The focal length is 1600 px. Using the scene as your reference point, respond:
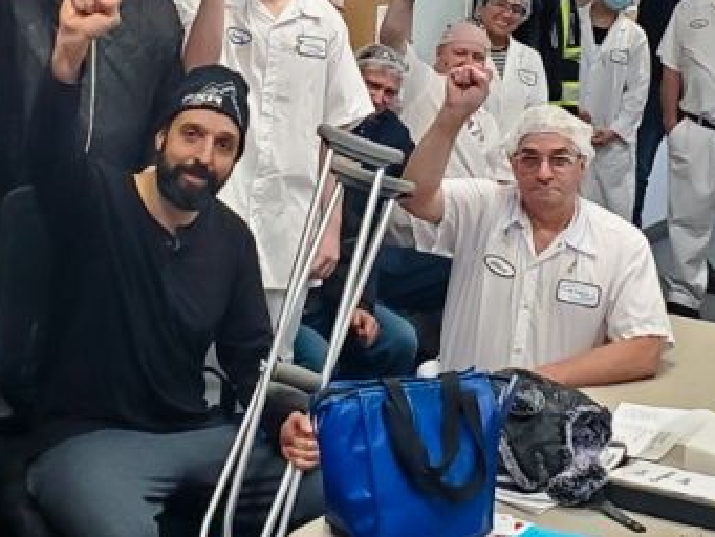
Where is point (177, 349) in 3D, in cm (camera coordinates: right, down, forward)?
(-36, 16, 315)

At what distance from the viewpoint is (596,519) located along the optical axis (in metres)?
2.57

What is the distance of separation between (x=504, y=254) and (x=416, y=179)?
0.96ft

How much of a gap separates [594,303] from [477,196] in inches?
15.5

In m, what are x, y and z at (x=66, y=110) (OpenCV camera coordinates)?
(-0.60, -0.33, 3.28)

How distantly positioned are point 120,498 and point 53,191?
64 centimetres

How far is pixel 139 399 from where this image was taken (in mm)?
3116

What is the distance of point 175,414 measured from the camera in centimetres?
316

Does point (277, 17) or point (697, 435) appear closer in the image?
point (697, 435)

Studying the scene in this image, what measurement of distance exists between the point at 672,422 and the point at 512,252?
667 millimetres

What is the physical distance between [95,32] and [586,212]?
113cm

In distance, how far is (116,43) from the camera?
3541 millimetres

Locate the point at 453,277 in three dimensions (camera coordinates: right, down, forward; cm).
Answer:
(22, 2, 363)

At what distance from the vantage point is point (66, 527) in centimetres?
289

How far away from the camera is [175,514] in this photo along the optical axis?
10.1ft

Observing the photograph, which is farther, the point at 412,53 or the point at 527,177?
the point at 412,53

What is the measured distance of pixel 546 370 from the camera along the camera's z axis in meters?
3.28

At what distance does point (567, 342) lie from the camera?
3431 mm

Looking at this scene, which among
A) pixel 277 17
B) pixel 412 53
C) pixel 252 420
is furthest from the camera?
pixel 412 53

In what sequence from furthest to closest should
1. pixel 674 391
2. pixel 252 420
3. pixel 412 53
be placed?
pixel 412 53 → pixel 674 391 → pixel 252 420

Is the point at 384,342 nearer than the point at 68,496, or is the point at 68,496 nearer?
the point at 68,496

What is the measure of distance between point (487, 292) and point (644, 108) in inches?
129

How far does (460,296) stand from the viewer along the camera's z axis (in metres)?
3.58
